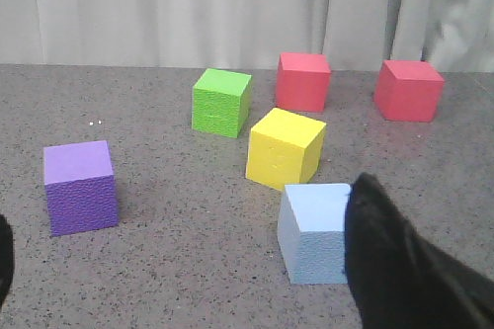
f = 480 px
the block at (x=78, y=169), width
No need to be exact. Approx. 6 cm.
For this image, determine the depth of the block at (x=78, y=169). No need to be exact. Approx. 43 cm.
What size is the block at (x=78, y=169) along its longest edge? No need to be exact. Approx. 8 cm.
